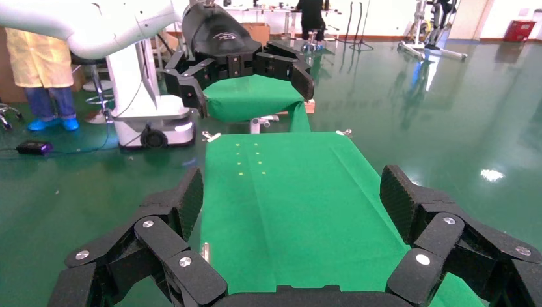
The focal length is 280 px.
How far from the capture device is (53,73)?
195.0 centimetres

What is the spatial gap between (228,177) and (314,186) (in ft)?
0.881

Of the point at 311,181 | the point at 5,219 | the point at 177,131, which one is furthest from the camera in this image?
the point at 177,131

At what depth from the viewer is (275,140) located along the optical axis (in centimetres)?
111.0

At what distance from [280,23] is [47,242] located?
4321mm

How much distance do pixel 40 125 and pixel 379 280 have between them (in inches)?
100.80

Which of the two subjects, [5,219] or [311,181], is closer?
[311,181]

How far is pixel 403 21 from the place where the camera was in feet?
16.472

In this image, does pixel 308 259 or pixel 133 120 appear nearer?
pixel 308 259

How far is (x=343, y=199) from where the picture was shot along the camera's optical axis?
810 mm

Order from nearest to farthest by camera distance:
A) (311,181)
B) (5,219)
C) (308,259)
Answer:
(308,259) < (311,181) < (5,219)

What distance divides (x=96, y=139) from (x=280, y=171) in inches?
68.88

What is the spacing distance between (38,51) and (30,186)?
2.969 feet

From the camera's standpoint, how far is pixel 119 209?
1487 mm

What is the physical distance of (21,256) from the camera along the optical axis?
4.099 ft

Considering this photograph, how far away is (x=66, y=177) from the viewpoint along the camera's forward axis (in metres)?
1.708

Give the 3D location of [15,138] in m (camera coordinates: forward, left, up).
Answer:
(2.115, 1.900, 0.111)

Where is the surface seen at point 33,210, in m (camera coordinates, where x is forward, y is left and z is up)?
(1.479, 1.241, -0.296)

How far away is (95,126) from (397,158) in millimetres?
2364

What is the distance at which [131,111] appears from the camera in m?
1.876

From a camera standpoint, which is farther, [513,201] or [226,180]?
[513,201]

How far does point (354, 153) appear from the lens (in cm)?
102.6

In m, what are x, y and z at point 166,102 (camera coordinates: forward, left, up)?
(2.058, 0.751, 0.371)
